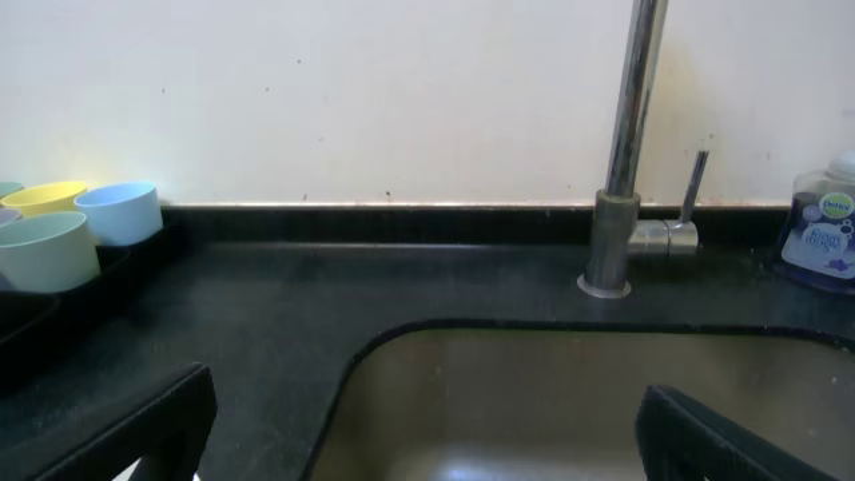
Query: Quick check: is the end effector to the right of the faucet located at (628, 147)?
A. No
B. Yes
Result: A.
Query: When the soap bottle located at (822, 229) is moved to the faucet located at (628, 147), does it go right or left in the photo?
A. right
B. left
Result: B.
Query: When the soap bottle located at (822, 229) is moved to the faucet located at (628, 147), is the motion up or down in the image?
A. up
B. down
Result: A.
